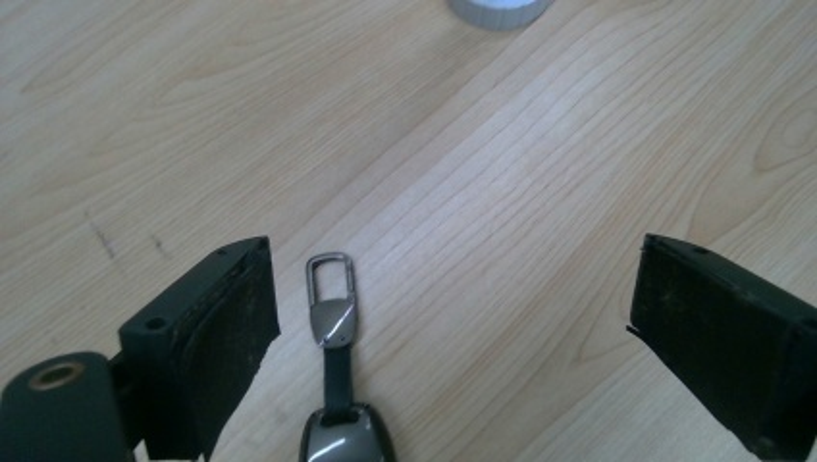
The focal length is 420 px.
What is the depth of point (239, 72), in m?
0.22
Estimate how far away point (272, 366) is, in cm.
18.9
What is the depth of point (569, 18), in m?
0.22
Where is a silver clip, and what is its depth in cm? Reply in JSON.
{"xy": [332, 312], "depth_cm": 18.5}
